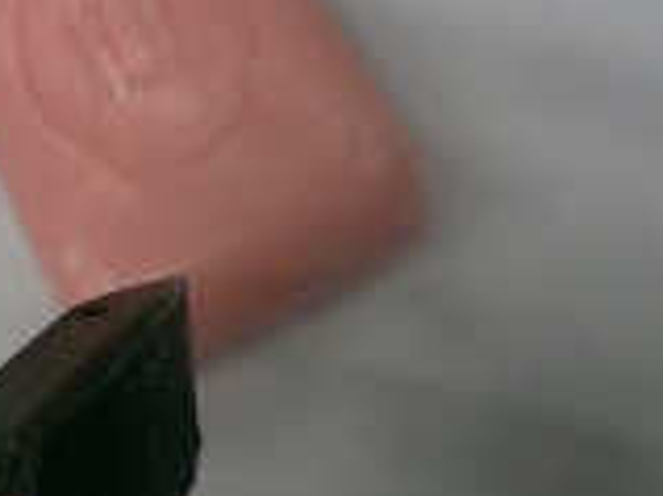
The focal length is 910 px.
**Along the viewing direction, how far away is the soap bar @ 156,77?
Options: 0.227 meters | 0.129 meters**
0.129 meters

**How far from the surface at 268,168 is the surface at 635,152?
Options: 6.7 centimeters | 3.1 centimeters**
6.7 centimeters

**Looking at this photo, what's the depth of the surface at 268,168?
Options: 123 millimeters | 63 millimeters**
123 millimeters

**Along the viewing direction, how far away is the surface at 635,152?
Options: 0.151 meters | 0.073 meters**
0.151 meters

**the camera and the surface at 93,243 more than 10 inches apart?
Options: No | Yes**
No

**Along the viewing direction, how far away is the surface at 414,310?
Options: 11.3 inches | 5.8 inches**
5.8 inches

